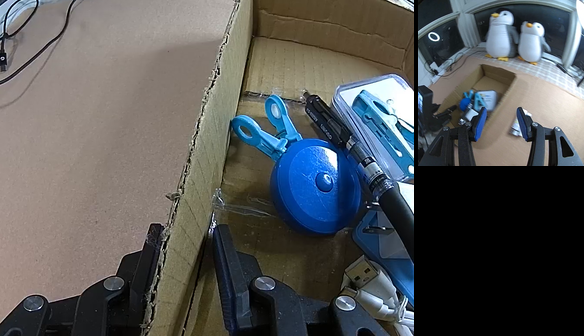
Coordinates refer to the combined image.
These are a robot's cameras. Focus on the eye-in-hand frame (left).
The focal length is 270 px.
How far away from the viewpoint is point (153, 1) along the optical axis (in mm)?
275

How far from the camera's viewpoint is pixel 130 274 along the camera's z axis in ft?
0.272

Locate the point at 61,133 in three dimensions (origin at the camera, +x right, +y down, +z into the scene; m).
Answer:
(-0.108, -0.025, 0.177)

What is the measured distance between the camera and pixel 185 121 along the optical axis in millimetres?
176

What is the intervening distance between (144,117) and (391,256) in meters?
0.172

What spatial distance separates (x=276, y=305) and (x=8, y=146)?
218 millimetres

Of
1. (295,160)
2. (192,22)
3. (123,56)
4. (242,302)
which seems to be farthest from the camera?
(192,22)

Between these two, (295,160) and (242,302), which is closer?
(242,302)

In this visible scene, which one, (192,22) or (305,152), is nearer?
(305,152)

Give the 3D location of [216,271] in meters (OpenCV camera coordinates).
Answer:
(0.004, 0.039, 0.096)

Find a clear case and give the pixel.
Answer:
(391,130)

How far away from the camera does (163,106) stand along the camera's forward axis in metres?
0.185

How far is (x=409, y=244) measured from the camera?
0.085m

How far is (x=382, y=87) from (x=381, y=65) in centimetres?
8.1

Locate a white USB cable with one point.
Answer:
(393, 308)

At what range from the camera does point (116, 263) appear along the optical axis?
0.132 meters

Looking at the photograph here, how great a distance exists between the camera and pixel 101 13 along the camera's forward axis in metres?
0.271

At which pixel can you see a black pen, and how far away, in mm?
[384,187], 104 mm

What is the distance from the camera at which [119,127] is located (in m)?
0.177

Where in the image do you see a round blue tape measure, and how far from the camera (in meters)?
(317, 187), 0.120 meters

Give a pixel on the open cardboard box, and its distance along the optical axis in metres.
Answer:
(218,82), 0.113 metres

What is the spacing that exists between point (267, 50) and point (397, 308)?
204 millimetres
